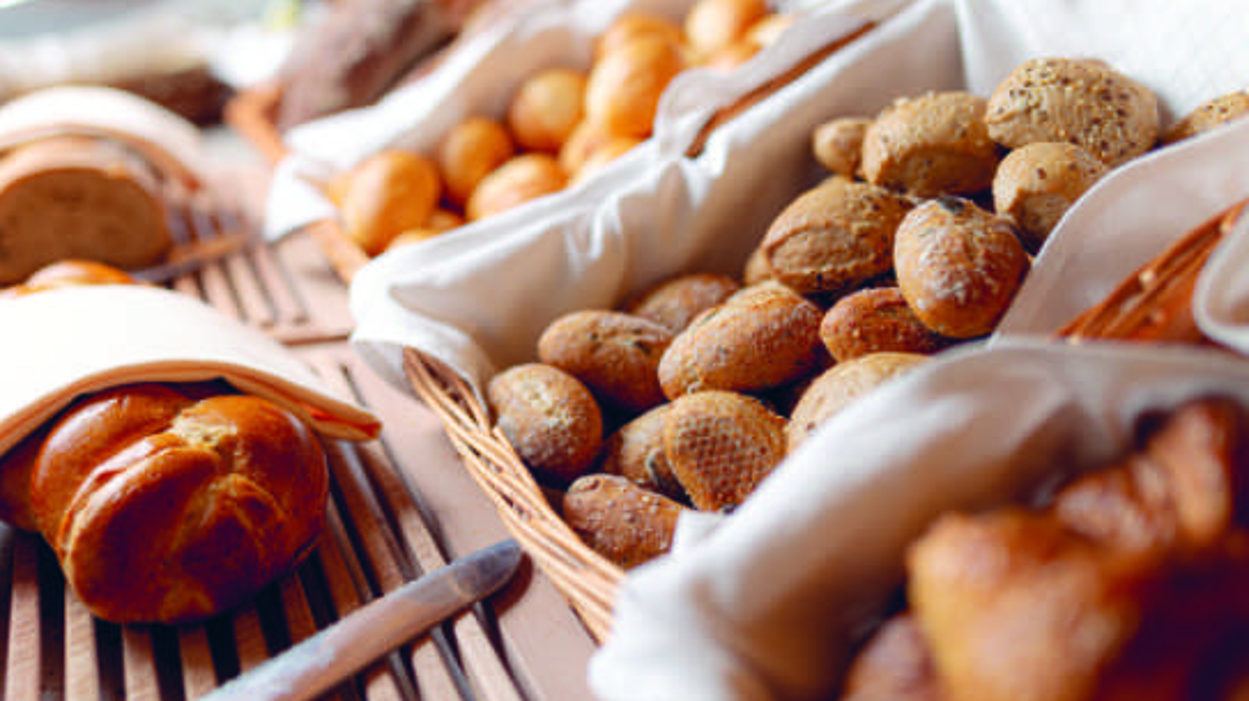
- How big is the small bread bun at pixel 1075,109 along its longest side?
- Around 0.080 m long.
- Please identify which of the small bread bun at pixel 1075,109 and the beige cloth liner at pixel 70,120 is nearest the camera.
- The small bread bun is closest.
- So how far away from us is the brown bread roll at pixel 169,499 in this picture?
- It's 0.523 m away.
